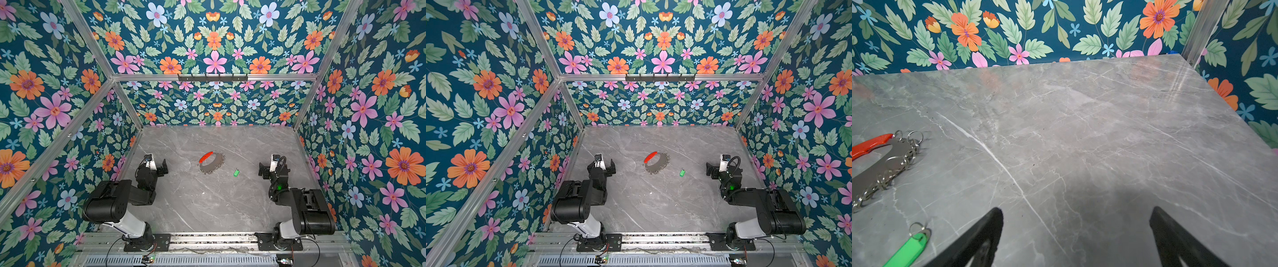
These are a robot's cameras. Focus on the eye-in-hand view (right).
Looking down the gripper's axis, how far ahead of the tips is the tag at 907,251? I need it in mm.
Roughly 23 millimeters.
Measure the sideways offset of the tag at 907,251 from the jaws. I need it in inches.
Close to 6.6 inches to the left.
